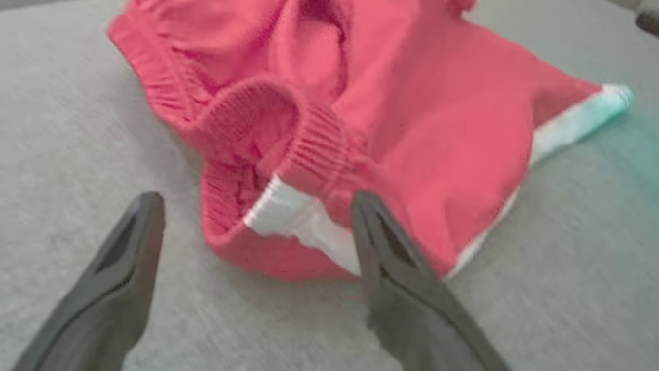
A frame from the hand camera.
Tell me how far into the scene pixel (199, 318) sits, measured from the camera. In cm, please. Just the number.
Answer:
15.5
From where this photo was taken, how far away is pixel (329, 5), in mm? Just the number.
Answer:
231
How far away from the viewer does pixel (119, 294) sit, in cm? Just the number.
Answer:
7.8
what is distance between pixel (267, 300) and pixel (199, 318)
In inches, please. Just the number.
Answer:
1.0
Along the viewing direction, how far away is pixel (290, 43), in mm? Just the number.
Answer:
202
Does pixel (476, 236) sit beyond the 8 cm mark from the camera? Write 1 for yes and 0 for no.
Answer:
1
